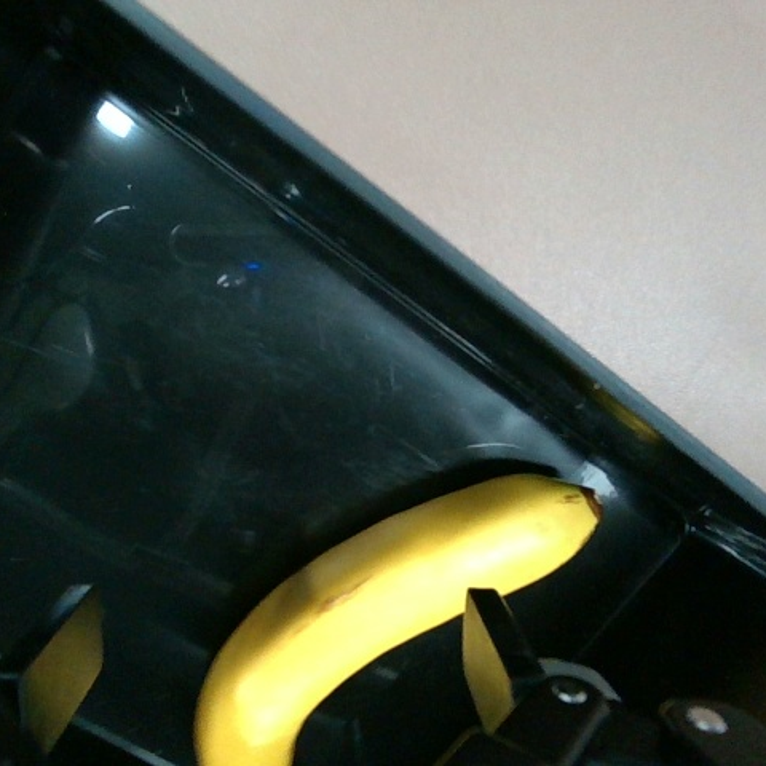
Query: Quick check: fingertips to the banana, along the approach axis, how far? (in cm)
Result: 4
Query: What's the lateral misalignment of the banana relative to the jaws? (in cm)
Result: 4 right
